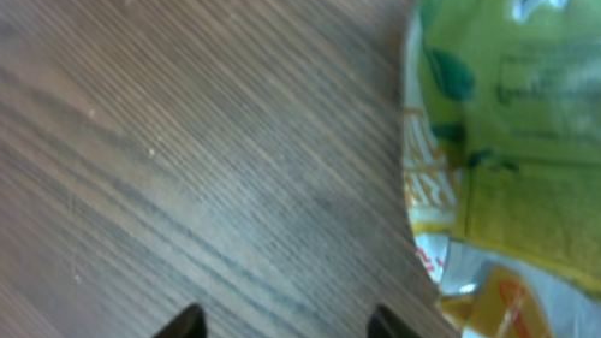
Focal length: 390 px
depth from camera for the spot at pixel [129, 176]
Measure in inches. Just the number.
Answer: 6.5
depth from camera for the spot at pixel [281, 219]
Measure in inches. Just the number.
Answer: 5.9
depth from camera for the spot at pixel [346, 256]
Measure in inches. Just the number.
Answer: 5.8
